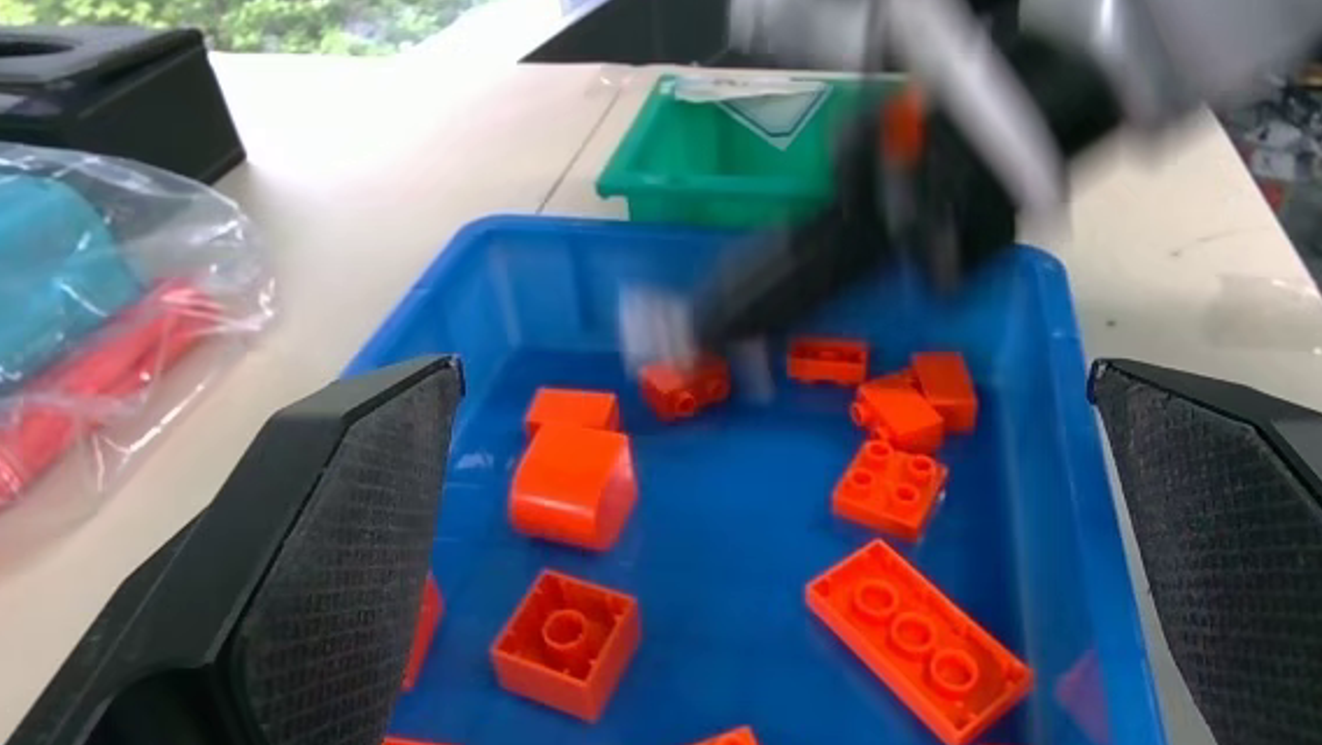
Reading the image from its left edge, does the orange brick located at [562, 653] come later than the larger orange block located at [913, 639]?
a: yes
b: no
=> b
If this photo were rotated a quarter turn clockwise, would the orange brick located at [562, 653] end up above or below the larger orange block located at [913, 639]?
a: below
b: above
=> b
